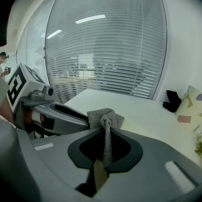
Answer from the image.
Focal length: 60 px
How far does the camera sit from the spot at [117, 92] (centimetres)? 44.3 centimetres.
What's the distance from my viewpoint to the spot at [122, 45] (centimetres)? 26.8 centimetres.
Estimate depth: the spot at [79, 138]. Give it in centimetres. 6.7 centimetres.
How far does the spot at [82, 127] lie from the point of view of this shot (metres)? 0.097 metres.
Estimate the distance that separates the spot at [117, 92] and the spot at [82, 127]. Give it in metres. 0.397 metres.
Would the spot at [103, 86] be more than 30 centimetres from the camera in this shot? Yes.
